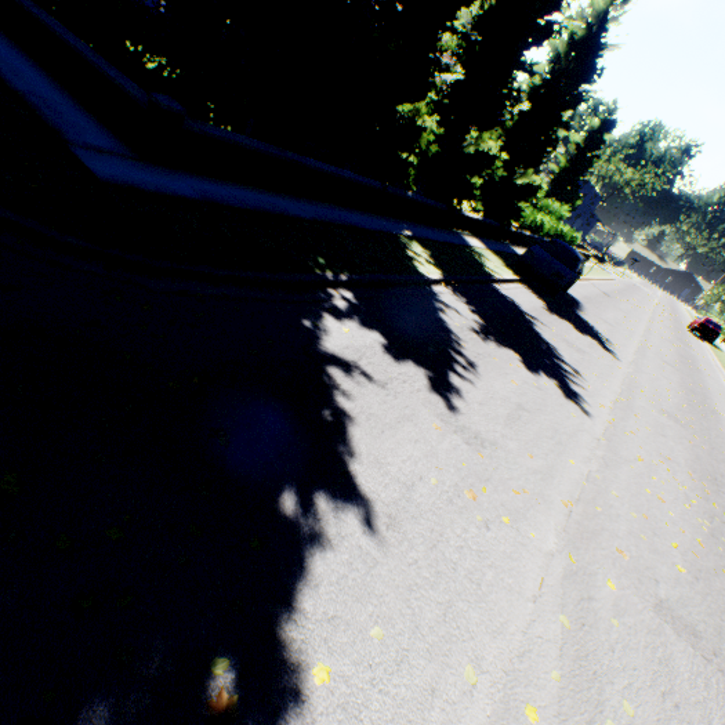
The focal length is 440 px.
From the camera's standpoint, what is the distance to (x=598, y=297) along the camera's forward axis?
24675 millimetres

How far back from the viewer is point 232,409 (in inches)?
140

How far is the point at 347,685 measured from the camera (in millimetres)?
2335

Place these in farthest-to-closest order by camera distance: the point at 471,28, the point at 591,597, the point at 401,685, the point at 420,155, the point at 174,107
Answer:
1. the point at 420,155
2. the point at 471,28
3. the point at 174,107
4. the point at 591,597
5. the point at 401,685

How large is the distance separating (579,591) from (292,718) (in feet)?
9.52

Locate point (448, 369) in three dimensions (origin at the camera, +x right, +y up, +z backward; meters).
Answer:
(1.23, -0.11, -6.46)

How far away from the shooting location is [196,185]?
7.14 meters

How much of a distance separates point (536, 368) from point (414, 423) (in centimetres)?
472

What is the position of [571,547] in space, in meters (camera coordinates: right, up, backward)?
(2.04, -1.83, -4.40)

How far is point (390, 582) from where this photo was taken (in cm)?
299

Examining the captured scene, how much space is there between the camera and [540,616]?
3.44 m

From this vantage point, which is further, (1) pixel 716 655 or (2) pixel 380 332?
(2) pixel 380 332

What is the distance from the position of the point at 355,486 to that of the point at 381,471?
41 cm

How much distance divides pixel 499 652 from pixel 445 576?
1.84ft

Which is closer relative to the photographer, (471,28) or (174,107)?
(174,107)

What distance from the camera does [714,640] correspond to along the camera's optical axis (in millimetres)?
4367

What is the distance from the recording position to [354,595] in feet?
9.11

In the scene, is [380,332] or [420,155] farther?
[420,155]

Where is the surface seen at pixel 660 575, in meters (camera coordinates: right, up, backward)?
(3.20, -2.29, -4.83)

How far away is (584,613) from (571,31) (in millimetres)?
22049

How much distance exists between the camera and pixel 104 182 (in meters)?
5.53

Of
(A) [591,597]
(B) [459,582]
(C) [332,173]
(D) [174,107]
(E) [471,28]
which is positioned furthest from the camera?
(E) [471,28]

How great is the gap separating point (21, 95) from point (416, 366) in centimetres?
713
